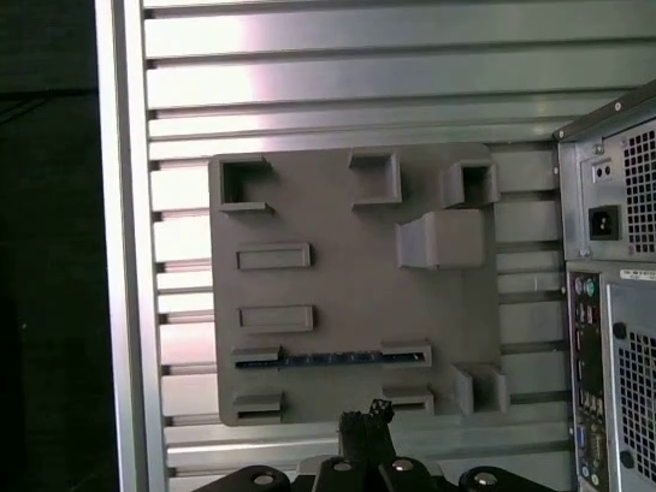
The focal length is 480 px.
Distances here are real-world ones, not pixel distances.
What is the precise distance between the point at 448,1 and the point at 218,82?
193mm

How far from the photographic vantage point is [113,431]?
1.174 m

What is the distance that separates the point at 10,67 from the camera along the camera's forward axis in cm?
119.7

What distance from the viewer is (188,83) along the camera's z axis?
37.3cm

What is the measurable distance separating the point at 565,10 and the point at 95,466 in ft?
4.354

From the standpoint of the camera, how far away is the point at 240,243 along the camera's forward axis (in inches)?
14.28

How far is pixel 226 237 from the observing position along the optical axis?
36.3cm

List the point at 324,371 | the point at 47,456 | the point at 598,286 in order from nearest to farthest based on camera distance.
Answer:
the point at 598,286
the point at 324,371
the point at 47,456

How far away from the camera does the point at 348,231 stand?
14.31 inches

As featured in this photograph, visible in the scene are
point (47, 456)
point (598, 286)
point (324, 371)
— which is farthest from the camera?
point (47, 456)

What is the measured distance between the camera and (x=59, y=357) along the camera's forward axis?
1.179m

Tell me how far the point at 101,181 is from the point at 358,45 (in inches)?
39.38

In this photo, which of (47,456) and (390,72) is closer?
(390,72)

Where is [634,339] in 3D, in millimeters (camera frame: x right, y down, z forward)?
(184, 56, 282)

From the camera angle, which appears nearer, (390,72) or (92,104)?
(390,72)

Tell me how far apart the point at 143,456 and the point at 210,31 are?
33.6 cm

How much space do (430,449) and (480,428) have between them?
42mm

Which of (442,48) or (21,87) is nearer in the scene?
(442,48)

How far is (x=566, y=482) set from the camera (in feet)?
1.202

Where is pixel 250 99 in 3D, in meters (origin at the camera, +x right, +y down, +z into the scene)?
(-0.060, -0.114, 0.372)

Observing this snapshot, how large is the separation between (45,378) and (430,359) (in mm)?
1168

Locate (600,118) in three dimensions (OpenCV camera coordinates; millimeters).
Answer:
(177, -83, 307)

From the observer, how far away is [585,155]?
35.0 centimetres
